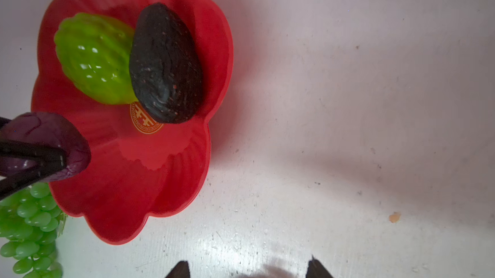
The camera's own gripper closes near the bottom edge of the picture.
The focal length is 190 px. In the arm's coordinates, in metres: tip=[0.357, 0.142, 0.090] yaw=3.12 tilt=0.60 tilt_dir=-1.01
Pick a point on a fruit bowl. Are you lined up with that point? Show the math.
Fruit bowl: at (143, 177)
Going straight down, the gripper lands at: (283, 226)
Offset right in the picture: about -0.158 m
Offset up in the picture: about 0.037 m
Picture right, in the arm's axes = (cos(yaw), sin(yaw)) = (cos(3.12), sin(3.12)) = (-1.000, 0.022)
Picture up, in the arm's axes = (-sin(yaw), cos(yaw)) = (-0.022, -1.000)
Move = offset right * picture right + offset up * picture up = -0.158 * (-1.000, 0.022) + 0.037 * (-0.022, -1.000) = (0.157, -0.040) m
Target = tip + move = (0.357, 0.142) + (0.157, -0.040) = (0.514, 0.102) m
Distance to move = sqrt(0.157^2 + (-0.040)^2) = 0.162 m
Lined up (within 0.02 m)? 0.162 >= 0.02, so no
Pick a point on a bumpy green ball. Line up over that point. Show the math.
Bumpy green ball: at (94, 38)
Going straight down, the gripper lands at: (283, 226)
Offset right in the picture: about -0.153 m
Offset up in the picture: about 0.152 m
Picture right, in the arm's axes = (cos(yaw), sin(yaw)) = (cos(3.12), sin(3.12)) = (-1.000, 0.022)
Picture up, in the arm's axes = (-sin(yaw), cos(yaw)) = (-0.022, -1.000)
Move = offset right * picture right + offset up * picture up = -0.153 * (-1.000, 0.022) + 0.152 * (-0.022, -1.000) = (0.150, -0.155) m
Target = tip + move = (0.357, 0.142) + (0.150, -0.155) = (0.507, -0.013) m
Distance to move = sqrt(0.150^2 + (-0.155)^2) = 0.216 m
Lined up to begin with (within 0.02 m)? 0.216 >= 0.02, so no
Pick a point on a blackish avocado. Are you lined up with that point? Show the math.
Blackish avocado: at (164, 62)
Going straight down, the gripper lands at: (283, 226)
Offset right in the picture: about -0.083 m
Offset up in the picture: about 0.123 m
Picture right, in the arm's axes = (cos(yaw), sin(yaw)) = (cos(3.12), sin(3.12)) = (-1.000, 0.022)
Picture up, in the arm's axes = (-sin(yaw), cos(yaw)) = (-0.022, -1.000)
Move = offset right * picture right + offset up * picture up = -0.083 * (-1.000, 0.022) + 0.123 * (-0.022, -1.000) = (0.080, -0.125) m
Target = tip + move = (0.357, 0.142) + (0.080, -0.125) = (0.437, 0.017) m
Distance to move = sqrt(0.080^2 + (-0.125)^2) = 0.148 m
Lined up (within 0.02 m)? 0.148 >= 0.02, so no
